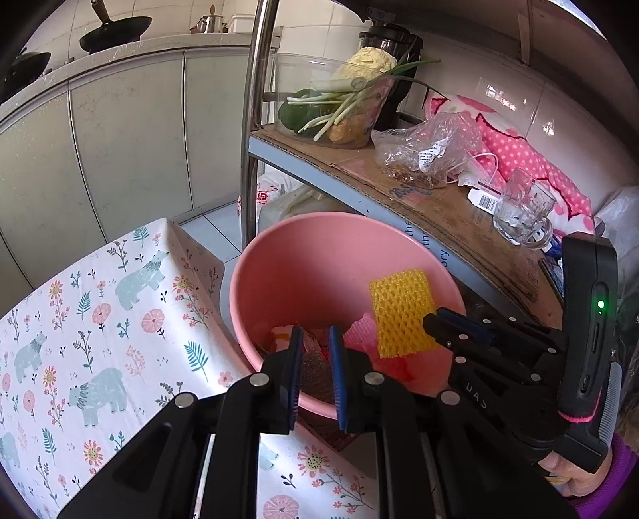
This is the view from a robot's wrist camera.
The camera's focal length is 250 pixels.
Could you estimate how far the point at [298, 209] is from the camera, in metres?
Close to 0.499 m.
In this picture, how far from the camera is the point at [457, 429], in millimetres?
51 mm.
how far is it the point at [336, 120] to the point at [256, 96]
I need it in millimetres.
Straight line: 173 mm.
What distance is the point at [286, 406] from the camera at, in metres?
Around 0.069 m.
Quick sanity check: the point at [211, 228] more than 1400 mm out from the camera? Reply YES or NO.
NO
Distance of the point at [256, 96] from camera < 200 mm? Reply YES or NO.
NO
